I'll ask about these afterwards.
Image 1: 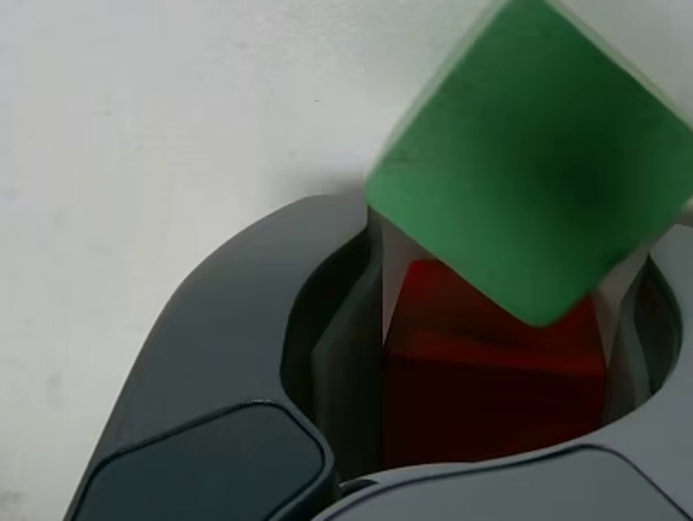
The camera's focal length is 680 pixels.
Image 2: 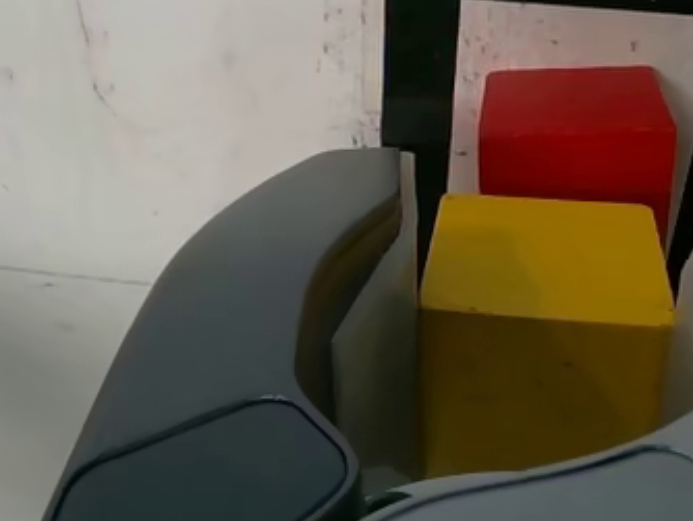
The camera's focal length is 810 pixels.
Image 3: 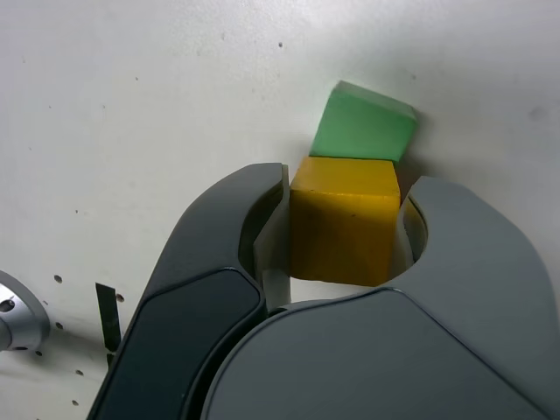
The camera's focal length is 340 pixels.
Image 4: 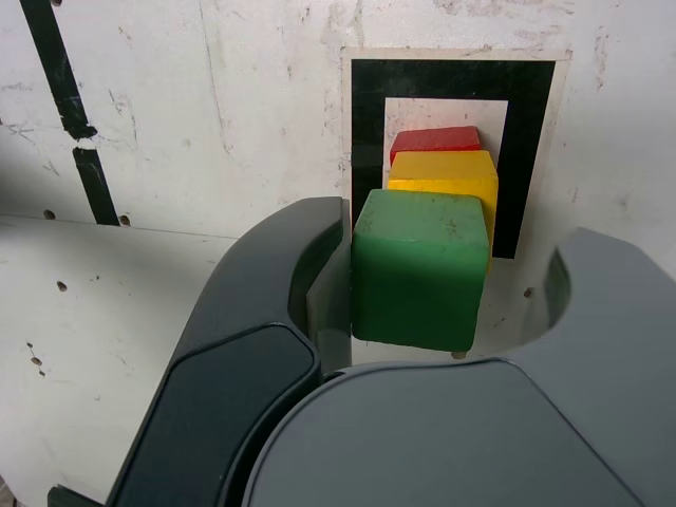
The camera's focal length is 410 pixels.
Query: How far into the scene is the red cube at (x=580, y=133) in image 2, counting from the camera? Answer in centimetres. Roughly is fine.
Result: 15cm.
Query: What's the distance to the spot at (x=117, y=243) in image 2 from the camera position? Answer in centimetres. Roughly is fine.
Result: 24cm.
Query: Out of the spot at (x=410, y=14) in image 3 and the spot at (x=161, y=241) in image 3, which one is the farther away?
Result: The spot at (x=161, y=241) in image 3.
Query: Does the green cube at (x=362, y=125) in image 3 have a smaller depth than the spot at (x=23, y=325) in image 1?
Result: Yep.
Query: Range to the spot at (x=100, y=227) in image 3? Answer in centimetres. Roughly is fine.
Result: 28cm.
